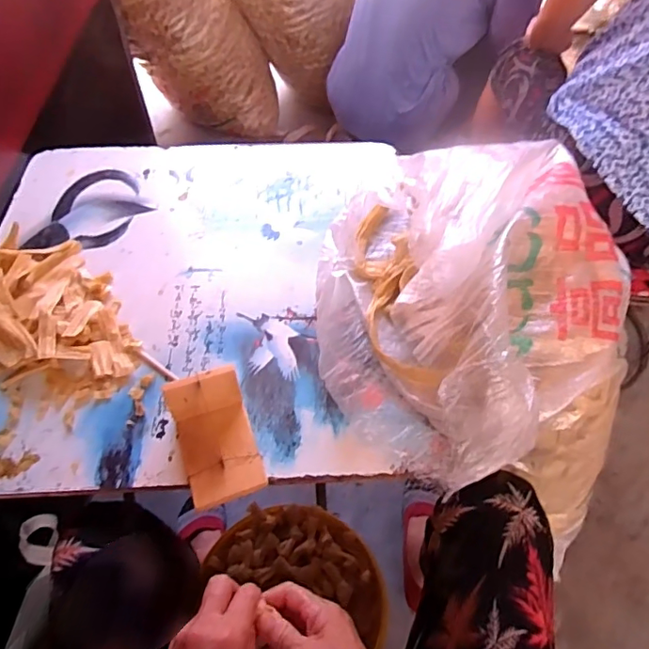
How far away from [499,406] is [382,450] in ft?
0.429

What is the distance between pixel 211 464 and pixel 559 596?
70.4cm

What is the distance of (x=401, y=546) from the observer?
3.029ft

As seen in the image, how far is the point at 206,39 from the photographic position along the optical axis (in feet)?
4.761

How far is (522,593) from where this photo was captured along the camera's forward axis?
0.492 meters

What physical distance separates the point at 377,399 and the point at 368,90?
95.5cm

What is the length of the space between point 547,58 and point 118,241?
2.885 ft

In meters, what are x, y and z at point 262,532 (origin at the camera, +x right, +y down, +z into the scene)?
(-0.084, 0.284, 0.726)

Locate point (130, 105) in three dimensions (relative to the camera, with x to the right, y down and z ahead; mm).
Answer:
(-500, -563, 1371)

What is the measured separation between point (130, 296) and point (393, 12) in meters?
0.953

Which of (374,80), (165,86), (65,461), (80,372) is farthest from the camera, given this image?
(165,86)

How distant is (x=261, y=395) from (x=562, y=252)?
371mm

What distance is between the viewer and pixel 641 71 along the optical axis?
757 mm

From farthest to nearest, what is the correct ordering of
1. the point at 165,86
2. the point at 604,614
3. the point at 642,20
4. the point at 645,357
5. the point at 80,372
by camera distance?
1. the point at 165,86
2. the point at 645,357
3. the point at 604,614
4. the point at 642,20
5. the point at 80,372

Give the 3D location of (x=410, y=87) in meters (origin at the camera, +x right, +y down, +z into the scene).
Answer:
(0.200, -0.552, 1.237)

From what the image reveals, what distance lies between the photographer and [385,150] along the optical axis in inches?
34.13

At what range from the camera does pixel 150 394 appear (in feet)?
1.936

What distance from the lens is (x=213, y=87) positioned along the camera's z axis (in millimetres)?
1540

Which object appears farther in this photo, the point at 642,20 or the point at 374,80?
the point at 374,80

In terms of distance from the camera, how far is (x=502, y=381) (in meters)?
0.478

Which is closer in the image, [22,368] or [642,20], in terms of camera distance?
[22,368]

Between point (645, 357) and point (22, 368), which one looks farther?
point (645, 357)

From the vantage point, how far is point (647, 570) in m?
0.909
